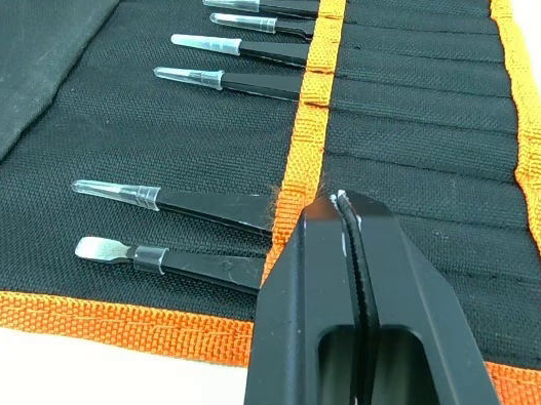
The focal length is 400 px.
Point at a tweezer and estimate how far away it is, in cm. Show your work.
Position in the image: (292, 54)
Endpoints: (185, 46), (307, 55)
Apparent size = sqrt((307 - 185)^2 + (55 - 46)^2) = 122 px
Real size: about 4.4 cm
Distance from the camera = focal length * real size / apparent size = 400 * 4.4 / 122 = 14.4 cm
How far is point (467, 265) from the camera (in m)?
0.096
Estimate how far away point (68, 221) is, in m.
0.106
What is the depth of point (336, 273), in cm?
6.4
